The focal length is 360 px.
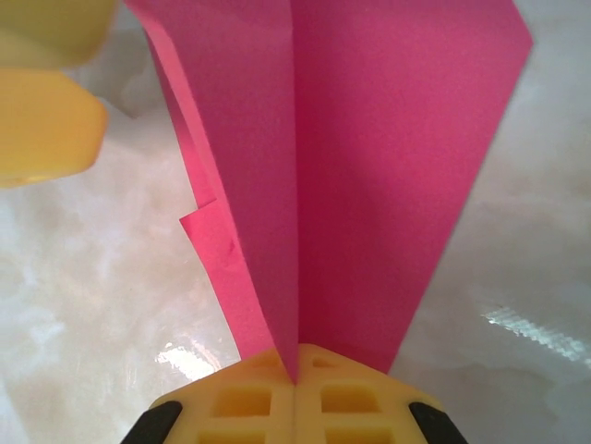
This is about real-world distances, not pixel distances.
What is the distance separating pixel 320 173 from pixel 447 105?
36mm

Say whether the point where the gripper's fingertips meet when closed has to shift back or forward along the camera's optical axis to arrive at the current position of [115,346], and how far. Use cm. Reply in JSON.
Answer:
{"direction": "forward", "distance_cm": 2.0}

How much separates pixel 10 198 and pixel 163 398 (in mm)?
110

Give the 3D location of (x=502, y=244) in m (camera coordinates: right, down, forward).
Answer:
(0.048, 0.004, 0.084)

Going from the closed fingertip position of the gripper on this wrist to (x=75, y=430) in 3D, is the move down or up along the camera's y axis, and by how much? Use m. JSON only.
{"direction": "down", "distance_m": 0.031}

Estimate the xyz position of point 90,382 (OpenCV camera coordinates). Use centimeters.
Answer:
(-6.6, 5.0, 11.5)

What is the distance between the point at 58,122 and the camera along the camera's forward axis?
6.2 centimetres

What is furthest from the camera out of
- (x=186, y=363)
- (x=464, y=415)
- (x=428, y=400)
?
(x=186, y=363)

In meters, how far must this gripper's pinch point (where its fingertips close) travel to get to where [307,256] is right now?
0.028

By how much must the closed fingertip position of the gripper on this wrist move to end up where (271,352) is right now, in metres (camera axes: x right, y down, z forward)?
(-0.006, -0.006, -0.009)

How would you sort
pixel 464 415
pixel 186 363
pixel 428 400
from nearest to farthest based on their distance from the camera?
pixel 428 400 → pixel 464 415 → pixel 186 363

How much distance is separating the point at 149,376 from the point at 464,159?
10.8cm

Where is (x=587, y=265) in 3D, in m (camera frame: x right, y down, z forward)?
(0.064, 0.009, 0.079)

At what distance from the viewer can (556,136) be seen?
0.083 metres

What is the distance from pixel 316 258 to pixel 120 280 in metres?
0.064

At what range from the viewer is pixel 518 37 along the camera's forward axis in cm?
8.6

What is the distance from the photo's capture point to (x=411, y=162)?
3.62 inches

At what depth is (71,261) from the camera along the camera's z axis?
0.120m

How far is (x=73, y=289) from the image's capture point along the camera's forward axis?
0.120 meters

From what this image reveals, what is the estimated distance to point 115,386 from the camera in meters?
0.113

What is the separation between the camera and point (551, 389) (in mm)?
80

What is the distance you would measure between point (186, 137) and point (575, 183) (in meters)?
0.102

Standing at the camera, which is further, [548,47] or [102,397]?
[102,397]

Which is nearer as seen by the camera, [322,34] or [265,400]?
[265,400]

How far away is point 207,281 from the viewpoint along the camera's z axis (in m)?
0.106

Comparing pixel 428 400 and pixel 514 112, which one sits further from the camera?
pixel 514 112

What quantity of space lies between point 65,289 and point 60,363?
2.5 cm
